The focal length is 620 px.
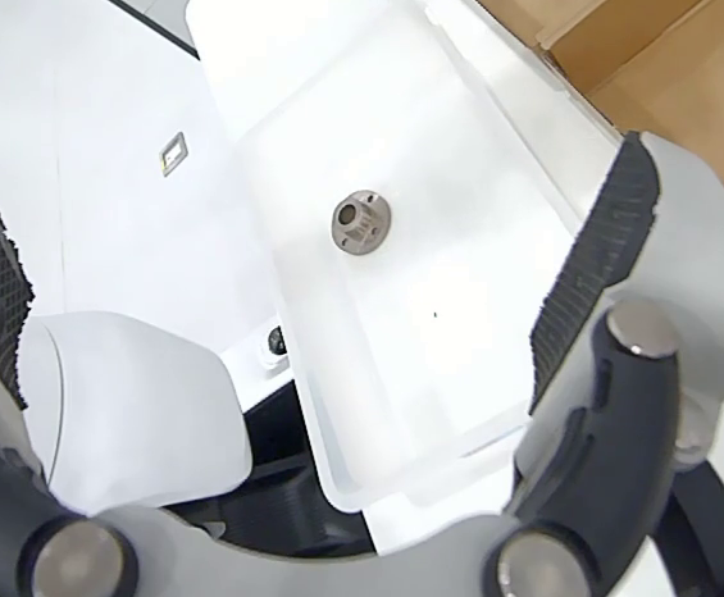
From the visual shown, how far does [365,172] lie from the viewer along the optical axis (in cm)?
53.9

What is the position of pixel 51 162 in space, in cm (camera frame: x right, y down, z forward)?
(-160.4, -66.6, 292.3)

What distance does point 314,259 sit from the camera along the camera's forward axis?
0.550 metres

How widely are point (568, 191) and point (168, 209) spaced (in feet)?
6.435

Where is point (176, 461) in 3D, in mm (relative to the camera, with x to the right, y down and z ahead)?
(-156, 129, 520)

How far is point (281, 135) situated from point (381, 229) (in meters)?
0.188

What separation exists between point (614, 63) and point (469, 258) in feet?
0.567

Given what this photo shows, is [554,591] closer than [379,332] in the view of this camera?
Yes

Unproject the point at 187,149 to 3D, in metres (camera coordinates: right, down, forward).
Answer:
(-0.677, -0.540, 2.181)

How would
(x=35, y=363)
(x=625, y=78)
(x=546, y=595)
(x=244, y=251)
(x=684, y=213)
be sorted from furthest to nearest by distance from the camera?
(x=244, y=251)
(x=35, y=363)
(x=625, y=78)
(x=684, y=213)
(x=546, y=595)

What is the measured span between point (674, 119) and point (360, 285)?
0.263 metres

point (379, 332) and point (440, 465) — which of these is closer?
point (440, 465)

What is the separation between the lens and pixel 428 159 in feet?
1.646

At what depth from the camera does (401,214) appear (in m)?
0.507

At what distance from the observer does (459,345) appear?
0.454 m

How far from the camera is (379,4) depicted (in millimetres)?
582

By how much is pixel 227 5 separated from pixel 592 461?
0.844m

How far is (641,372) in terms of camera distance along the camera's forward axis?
3.01 inches

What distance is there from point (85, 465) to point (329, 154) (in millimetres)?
320

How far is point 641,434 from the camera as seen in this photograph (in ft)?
0.239

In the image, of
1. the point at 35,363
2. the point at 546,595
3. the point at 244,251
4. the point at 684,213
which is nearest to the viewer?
the point at 546,595

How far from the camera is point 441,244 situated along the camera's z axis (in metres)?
0.479
